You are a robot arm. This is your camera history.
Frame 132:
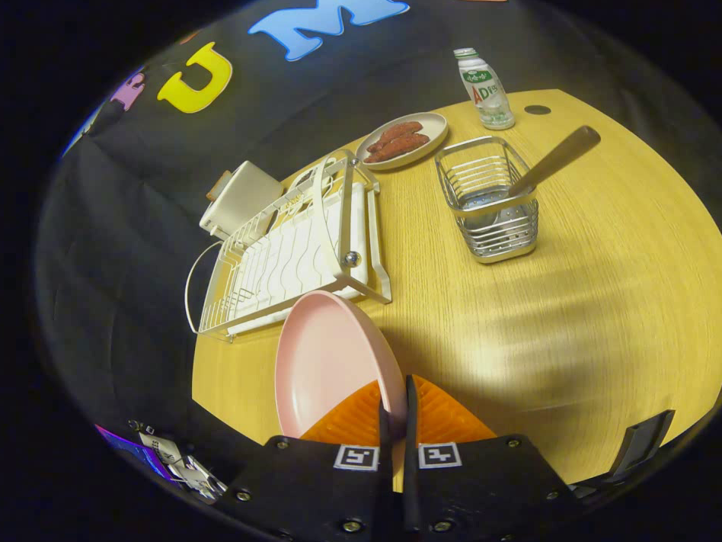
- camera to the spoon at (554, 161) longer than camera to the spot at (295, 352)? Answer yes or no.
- no
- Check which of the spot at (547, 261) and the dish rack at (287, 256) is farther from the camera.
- the dish rack at (287, 256)
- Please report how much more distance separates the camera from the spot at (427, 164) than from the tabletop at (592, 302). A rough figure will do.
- approx. 24 centimeters
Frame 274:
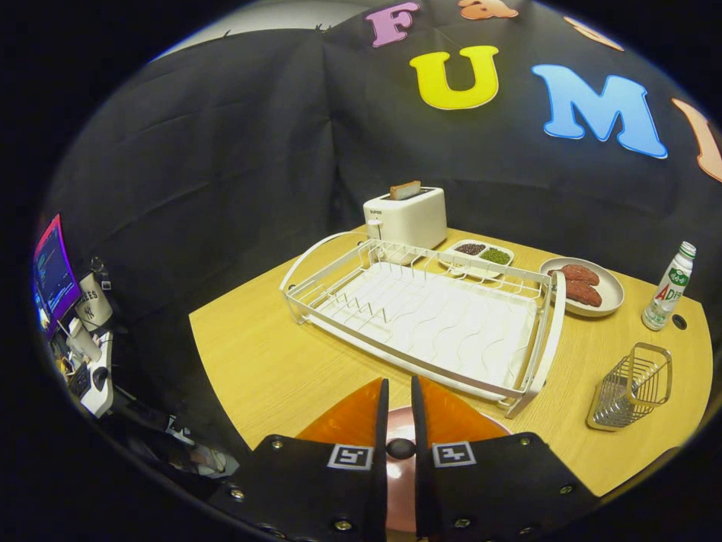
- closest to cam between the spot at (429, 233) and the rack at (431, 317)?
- the rack at (431, 317)
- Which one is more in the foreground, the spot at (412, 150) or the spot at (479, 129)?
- the spot at (479, 129)
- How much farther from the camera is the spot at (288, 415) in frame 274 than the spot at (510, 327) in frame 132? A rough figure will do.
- 8 centimeters
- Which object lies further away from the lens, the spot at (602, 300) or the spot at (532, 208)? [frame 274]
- the spot at (532, 208)
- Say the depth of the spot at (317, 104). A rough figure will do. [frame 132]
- approx. 54 centimeters
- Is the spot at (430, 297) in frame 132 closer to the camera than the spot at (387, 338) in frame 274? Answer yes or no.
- yes
